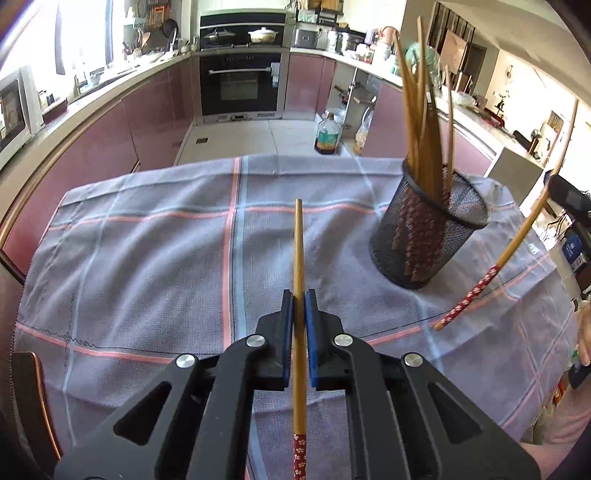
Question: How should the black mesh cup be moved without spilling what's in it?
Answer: Keep it upright and move it slowly

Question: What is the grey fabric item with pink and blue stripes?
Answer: A tablecloth

Question: Where along the depth axis is the chopstick at pixel column 298, row 266, counting from the camera in cm? Reply in plain English.
Answer: 13.8 cm, roughly.

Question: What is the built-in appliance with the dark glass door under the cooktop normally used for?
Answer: Baking and roasting food

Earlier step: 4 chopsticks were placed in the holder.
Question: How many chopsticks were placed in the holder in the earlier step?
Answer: 4 chopsticks

